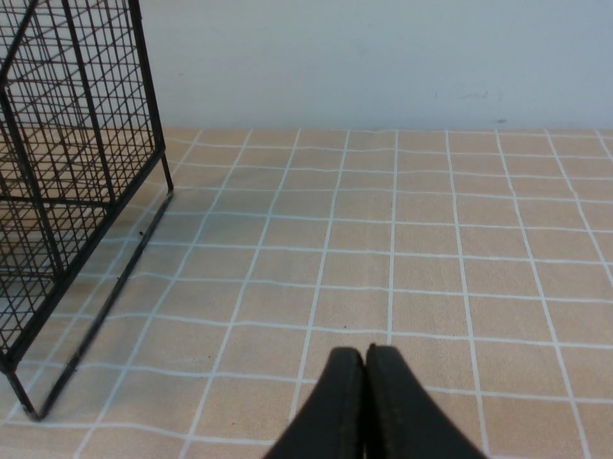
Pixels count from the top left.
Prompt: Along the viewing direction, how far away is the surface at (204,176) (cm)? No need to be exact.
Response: 52 cm, roughly.

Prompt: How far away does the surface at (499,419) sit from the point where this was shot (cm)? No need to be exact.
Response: The depth is 30 cm.

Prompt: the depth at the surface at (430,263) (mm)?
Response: The depth is 406 mm.

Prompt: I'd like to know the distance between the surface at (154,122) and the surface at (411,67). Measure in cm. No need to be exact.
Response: My estimate is 25 cm.

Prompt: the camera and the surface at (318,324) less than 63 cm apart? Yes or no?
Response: Yes.

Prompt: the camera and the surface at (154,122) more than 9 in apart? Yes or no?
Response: Yes.

